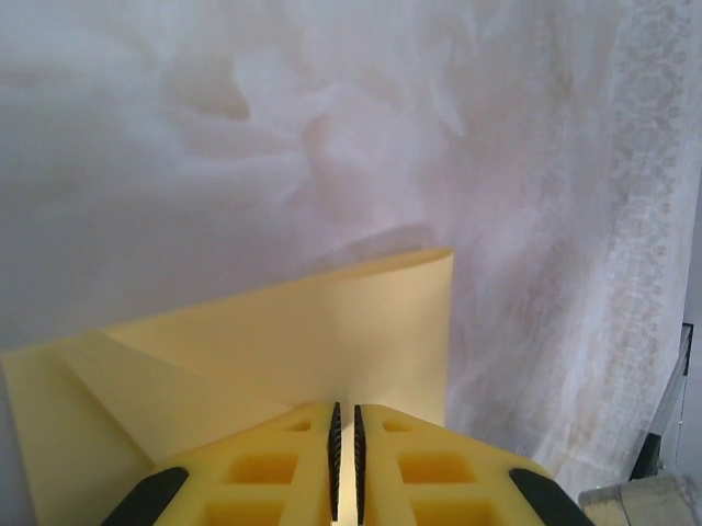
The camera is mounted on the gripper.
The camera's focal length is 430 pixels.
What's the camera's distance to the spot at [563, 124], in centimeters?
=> Approximately 17.1 cm.
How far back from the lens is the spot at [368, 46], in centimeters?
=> Its depth is about 9.1 cm.
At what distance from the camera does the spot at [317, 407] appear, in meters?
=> Around 0.086 m.
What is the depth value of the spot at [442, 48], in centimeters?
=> It's roughly 10.9 cm from the lens.
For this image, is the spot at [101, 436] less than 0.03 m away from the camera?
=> no
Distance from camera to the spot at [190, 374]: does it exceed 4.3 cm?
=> yes
